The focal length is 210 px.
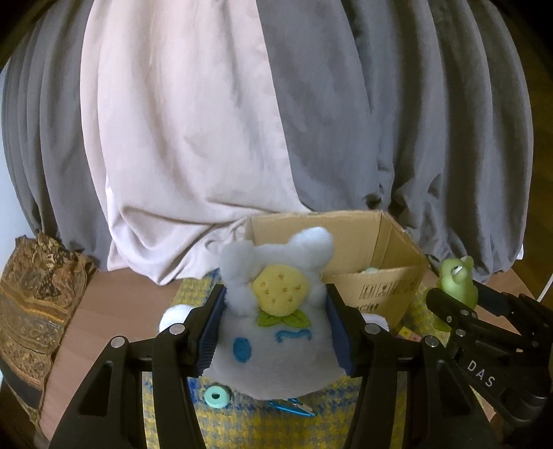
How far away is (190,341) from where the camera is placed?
0.069m

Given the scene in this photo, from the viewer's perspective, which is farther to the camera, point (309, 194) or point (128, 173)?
point (309, 194)

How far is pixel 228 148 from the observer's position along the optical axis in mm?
358

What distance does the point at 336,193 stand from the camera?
0.448m

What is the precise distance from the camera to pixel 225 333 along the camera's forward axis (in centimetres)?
9.4

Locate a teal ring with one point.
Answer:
[216,396]

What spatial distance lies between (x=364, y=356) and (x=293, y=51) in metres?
0.446

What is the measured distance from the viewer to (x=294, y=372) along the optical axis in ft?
0.279

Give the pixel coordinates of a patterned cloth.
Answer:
[34, 293]

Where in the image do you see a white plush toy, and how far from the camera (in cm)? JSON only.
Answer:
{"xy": [276, 349], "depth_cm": 8.7}

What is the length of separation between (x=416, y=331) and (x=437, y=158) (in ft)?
1.060

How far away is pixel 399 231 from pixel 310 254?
0.248 meters

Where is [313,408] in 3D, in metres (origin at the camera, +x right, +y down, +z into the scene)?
(0.050, 0.227, 0.207)

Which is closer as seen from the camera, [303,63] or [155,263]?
[303,63]

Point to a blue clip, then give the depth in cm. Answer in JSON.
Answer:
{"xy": [293, 409], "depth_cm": 19.8}

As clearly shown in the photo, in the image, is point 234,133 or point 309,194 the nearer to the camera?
point 234,133

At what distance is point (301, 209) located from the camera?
20.15 inches

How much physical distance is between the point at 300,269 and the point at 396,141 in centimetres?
46.1

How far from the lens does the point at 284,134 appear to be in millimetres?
421

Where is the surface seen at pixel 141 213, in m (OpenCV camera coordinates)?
(-0.259, -0.042, 0.354)

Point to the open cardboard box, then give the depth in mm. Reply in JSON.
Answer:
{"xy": [390, 290], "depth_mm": 227}

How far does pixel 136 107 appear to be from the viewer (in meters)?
0.252
